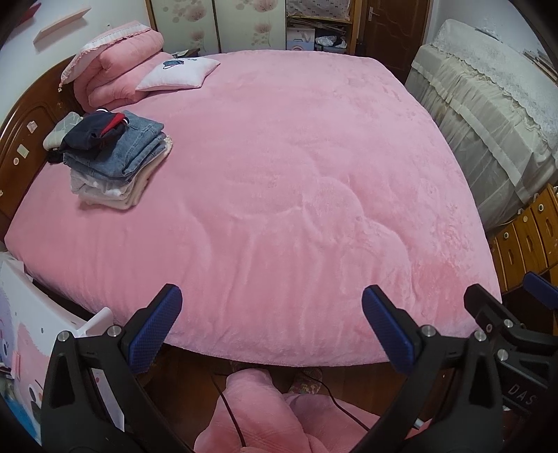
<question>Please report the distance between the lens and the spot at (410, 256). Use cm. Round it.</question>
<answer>48 cm.</answer>
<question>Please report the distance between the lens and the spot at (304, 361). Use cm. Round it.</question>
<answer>42 cm.</answer>
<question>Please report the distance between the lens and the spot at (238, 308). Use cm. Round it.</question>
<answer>44 cm.</answer>
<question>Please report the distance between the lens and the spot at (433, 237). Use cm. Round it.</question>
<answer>50 cm.</answer>
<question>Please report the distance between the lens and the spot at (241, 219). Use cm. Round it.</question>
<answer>54 cm.</answer>
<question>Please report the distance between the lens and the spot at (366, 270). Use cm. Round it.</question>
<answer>47 cm.</answer>
